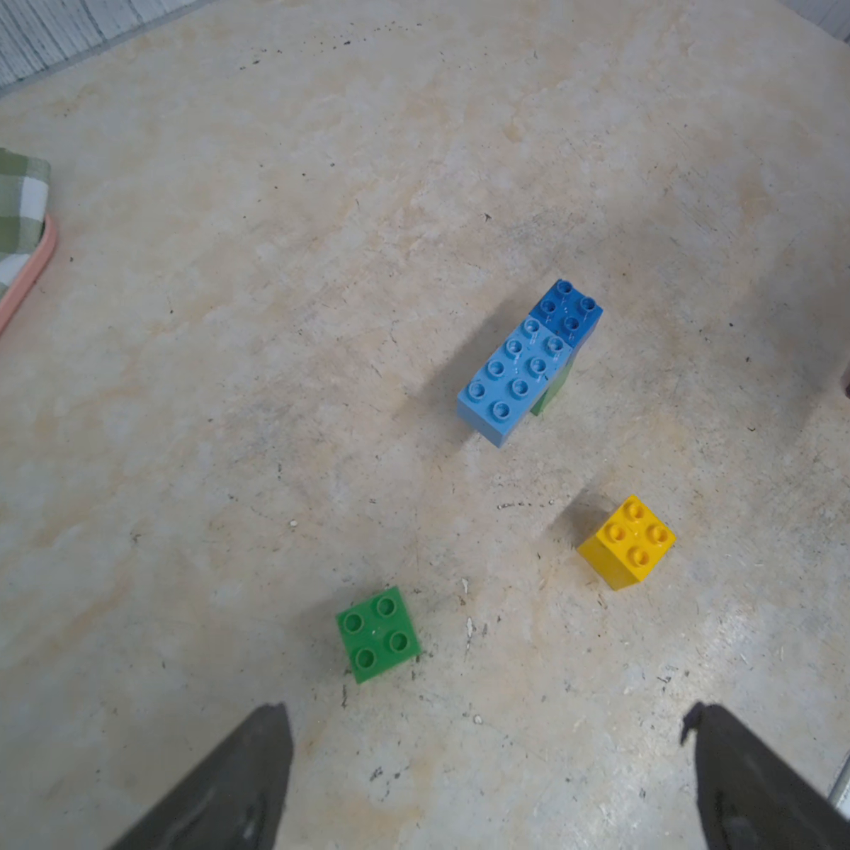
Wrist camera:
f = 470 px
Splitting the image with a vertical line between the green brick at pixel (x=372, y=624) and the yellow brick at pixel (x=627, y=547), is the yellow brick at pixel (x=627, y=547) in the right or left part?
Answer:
right
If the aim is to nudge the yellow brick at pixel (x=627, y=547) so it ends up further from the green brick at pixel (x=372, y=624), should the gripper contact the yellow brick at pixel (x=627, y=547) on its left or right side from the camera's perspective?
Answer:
left
